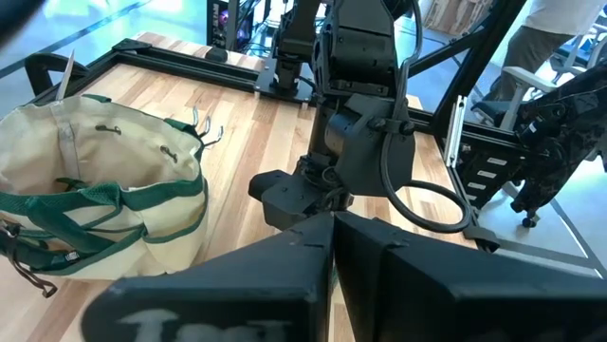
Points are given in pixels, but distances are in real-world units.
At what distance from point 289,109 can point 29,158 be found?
1.478 ft

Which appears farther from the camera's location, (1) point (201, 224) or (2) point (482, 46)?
(2) point (482, 46)

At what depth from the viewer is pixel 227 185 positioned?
0.47 meters

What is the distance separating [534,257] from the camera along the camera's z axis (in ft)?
5.46

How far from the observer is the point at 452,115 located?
25.64 inches

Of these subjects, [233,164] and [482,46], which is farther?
[482,46]

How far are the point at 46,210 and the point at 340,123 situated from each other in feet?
0.73

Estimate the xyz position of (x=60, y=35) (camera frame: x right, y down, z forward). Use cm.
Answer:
(-186.7, -105.1, 231.5)

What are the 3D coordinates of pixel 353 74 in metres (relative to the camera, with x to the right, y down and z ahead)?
(0.042, -0.086, 0.268)

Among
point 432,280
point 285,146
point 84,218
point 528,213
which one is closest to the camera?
point 432,280

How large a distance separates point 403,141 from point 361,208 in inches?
10.63

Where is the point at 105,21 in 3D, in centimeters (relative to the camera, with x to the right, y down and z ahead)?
(-174.5, -133.1, 265.6)

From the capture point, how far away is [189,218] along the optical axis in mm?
286

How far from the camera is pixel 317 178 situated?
0.29 m

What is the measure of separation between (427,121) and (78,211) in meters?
0.69

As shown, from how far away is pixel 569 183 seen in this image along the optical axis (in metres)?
2.31

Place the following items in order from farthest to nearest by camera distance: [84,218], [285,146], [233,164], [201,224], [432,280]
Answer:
1. [285,146]
2. [233,164]
3. [201,224]
4. [84,218]
5. [432,280]

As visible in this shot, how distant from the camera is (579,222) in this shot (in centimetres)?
198.5

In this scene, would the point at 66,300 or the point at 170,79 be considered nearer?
the point at 66,300

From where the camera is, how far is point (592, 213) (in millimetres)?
2085

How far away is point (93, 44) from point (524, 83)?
285.9cm

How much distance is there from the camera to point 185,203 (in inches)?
10.92

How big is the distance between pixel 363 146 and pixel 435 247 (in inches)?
6.60
